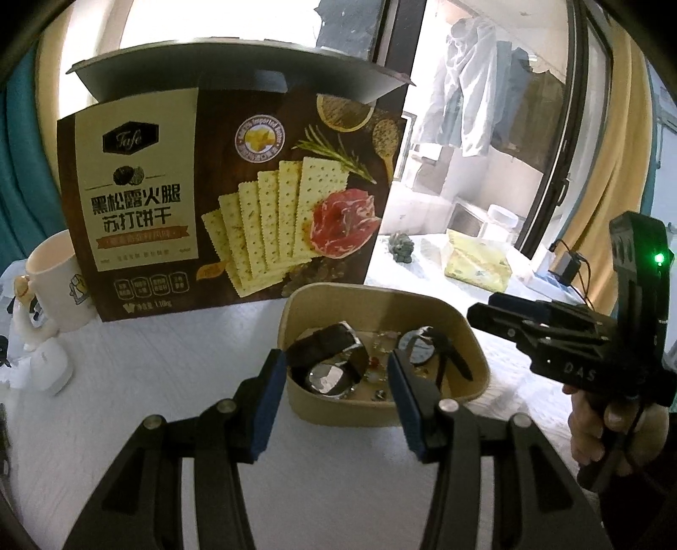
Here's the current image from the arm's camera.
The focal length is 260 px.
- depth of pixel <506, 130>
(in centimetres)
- Depth: 98.3 cm.
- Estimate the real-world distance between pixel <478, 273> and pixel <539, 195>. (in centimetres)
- ~80.1 cm
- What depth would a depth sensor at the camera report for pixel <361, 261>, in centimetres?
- Close to 30.5 cm.
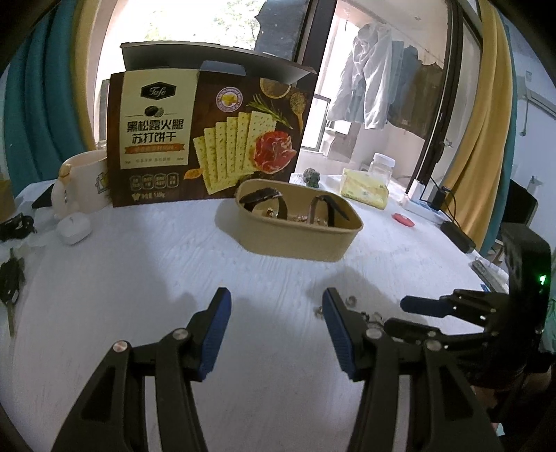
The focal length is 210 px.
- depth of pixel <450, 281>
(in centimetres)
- Depth: 28.9 cm.
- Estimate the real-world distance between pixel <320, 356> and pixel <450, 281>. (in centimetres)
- ~31.2 cm
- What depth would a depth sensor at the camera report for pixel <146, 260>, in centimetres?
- Close to 20.9 cm.
